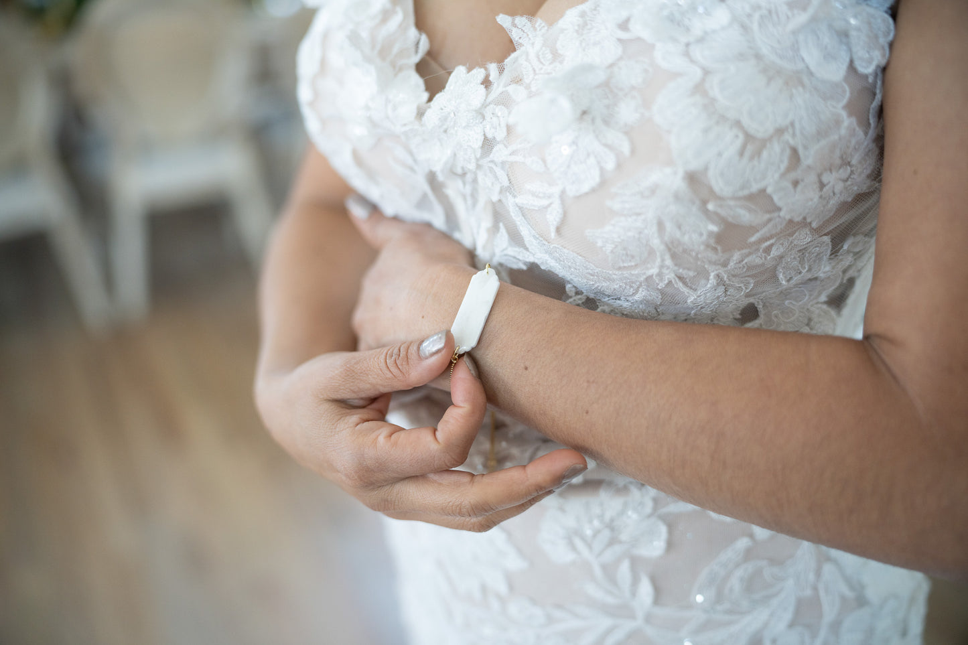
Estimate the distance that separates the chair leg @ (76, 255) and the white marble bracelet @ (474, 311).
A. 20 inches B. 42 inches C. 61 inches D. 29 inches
C
